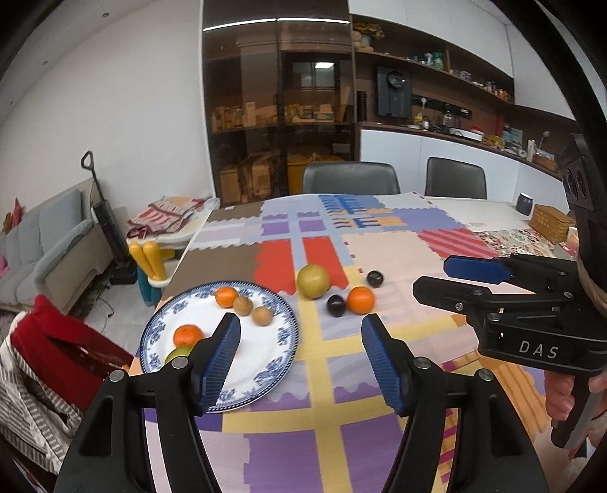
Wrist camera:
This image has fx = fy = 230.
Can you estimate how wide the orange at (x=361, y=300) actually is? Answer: about 1.5 inches
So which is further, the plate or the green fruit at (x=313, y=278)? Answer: the green fruit
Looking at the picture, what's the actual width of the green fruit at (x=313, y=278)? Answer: about 1.9 inches
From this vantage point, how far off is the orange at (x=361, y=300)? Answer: about 11.8 inches
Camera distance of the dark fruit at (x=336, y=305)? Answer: about 12.0 inches
